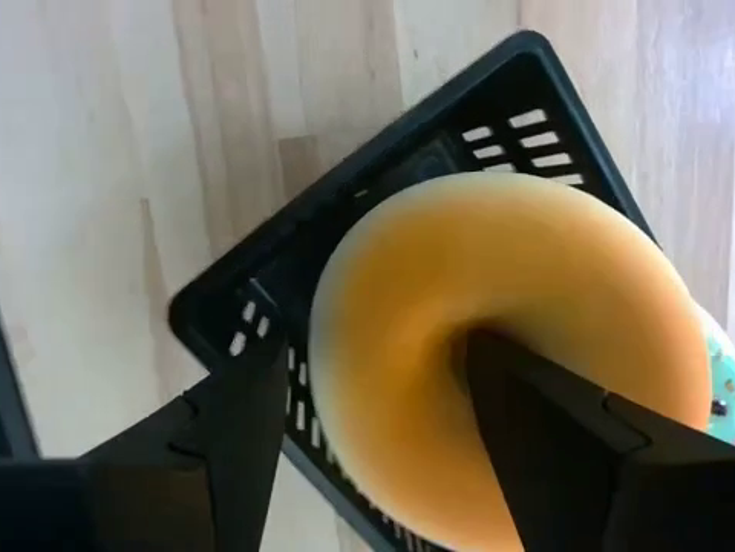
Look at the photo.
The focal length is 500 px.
the orange doughnut located at (513, 262) offset left or right = 2.2 centimetres right
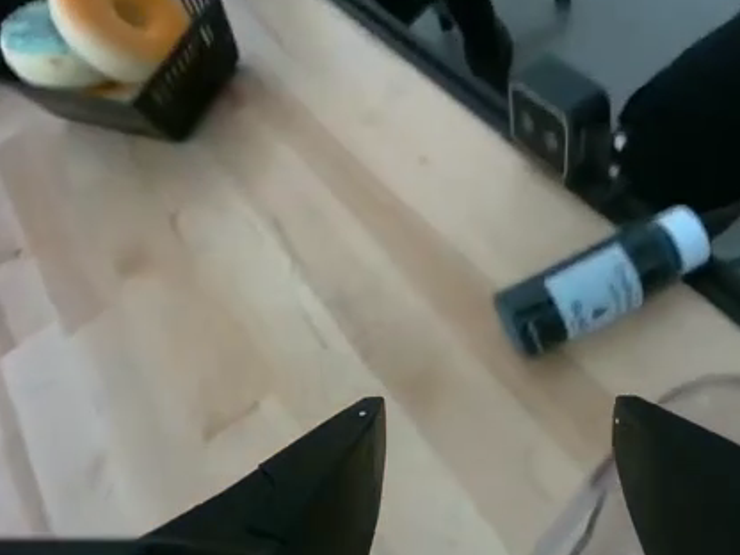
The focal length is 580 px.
the tray located at (182, 95) offset left or right = 18.8 centimetres left
